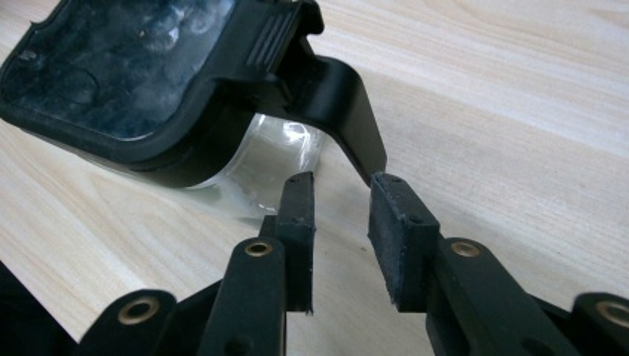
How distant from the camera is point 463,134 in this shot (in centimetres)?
14.6

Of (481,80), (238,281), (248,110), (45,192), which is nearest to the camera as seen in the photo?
(238,281)

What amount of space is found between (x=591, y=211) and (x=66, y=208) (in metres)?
0.256

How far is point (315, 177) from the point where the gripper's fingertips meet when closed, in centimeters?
4.4

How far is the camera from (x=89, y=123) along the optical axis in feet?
0.252

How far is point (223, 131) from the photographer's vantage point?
8.0cm

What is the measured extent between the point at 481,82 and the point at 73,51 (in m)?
0.160

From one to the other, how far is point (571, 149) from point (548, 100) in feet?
0.081

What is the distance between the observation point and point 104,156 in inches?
2.92

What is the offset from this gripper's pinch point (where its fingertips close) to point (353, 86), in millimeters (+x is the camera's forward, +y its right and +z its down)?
(-27, 2, -31)

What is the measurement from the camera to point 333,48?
7.09 inches

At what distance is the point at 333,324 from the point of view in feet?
0.428

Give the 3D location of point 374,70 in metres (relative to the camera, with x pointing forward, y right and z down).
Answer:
(0.169, 0.032, -0.056)

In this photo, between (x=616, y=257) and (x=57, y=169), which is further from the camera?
(x=57, y=169)

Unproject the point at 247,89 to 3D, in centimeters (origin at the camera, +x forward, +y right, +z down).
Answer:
(7.3, -1.5, -2.0)

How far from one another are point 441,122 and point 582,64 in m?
0.067

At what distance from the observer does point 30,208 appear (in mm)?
189

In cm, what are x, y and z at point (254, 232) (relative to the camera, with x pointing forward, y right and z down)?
(15.2, -2.8, 2.6)

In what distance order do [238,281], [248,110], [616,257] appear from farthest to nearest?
[616,257] > [248,110] > [238,281]

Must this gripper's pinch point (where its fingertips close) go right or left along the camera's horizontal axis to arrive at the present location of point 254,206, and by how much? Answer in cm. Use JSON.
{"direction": "left", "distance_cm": 3.7}

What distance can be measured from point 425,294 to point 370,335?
0.061m

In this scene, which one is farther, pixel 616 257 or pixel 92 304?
pixel 92 304

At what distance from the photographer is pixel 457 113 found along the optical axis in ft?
0.494

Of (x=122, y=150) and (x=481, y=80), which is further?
(x=481, y=80)

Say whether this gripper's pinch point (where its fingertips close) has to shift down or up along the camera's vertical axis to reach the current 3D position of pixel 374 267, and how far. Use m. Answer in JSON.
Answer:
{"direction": "down", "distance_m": 0.031}

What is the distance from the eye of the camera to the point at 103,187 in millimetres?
182

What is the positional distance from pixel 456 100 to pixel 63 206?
22.1cm
